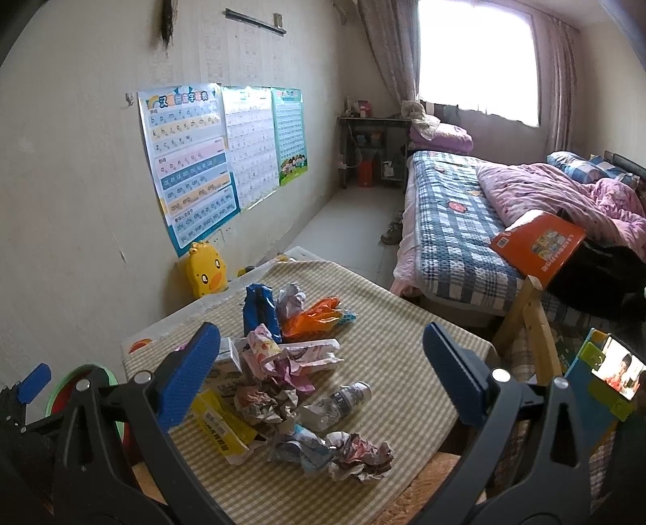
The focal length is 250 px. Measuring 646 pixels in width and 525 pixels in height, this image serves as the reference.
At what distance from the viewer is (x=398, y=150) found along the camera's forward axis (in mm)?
2308

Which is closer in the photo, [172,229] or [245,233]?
[172,229]

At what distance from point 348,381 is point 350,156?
93.06 inches

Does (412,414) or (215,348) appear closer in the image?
(215,348)

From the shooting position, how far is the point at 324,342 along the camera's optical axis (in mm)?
371

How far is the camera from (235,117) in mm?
912

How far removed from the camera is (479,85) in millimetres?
1705

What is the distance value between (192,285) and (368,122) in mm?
2242

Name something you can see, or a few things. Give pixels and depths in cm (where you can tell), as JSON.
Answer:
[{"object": "blue wrapper", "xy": [259, 307], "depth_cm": 39.0}, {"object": "orange book", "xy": [537, 246]}, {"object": "yellow box", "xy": [218, 424], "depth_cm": 24.6}, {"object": "holder", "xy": [584, 388]}, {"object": "striped cloth", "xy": [404, 364], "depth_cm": 35.9}, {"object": "small bottle", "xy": [343, 400], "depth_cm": 27.8}]

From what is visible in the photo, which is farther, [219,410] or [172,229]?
[172,229]

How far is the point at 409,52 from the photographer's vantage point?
1715 mm

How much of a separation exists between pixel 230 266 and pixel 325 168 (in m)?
1.286

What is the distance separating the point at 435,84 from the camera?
1.890m

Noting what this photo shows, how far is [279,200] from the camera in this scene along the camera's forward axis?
1.396m

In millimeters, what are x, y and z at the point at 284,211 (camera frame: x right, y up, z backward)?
(-220, 251, -1467)

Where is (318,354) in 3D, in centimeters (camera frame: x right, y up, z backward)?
(-0.4, -15.4, -35.6)

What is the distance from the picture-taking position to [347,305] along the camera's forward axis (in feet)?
1.600

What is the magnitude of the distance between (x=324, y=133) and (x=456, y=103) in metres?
1.444
